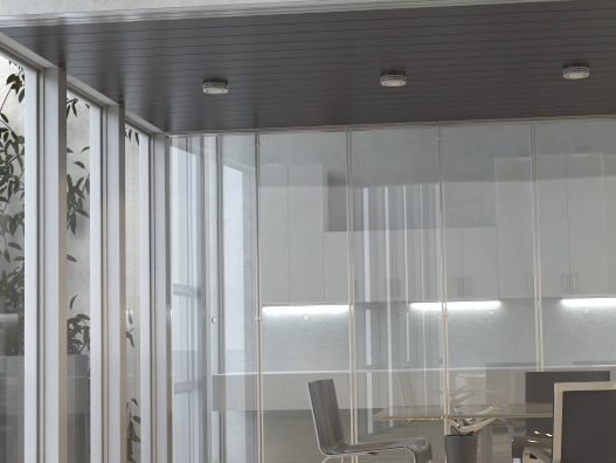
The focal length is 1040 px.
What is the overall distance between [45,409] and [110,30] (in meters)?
2.08

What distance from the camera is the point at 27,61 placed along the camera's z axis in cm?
582

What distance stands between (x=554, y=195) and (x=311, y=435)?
2.43m

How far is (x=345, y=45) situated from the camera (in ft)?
18.0

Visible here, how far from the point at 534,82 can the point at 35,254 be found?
307 centimetres

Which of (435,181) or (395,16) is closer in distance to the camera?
(395,16)

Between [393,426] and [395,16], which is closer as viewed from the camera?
[395,16]

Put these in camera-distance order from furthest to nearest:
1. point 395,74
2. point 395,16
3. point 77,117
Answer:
point 77,117 > point 395,74 > point 395,16

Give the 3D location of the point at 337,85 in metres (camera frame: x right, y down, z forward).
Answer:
(0.18, -0.88, 6.35)

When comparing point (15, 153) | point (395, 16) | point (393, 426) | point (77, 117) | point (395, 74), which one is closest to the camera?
point (395, 16)

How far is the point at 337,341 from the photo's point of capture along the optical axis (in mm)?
7420

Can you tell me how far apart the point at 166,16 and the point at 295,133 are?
268 cm

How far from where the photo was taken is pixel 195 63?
231 inches

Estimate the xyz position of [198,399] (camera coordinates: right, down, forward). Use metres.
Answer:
(-0.79, 1.21, 7.55)

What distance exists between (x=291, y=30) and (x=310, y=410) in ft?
10.2

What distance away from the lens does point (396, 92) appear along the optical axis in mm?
6532

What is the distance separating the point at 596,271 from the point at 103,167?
340 centimetres

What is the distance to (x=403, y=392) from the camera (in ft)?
23.9

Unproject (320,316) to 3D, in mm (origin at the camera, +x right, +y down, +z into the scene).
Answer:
(93, 608, 7448)

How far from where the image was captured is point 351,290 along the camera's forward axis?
7.45 metres

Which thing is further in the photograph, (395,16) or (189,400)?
(189,400)

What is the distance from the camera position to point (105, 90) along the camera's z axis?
21.3 ft

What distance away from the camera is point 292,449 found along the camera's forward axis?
24.2 ft
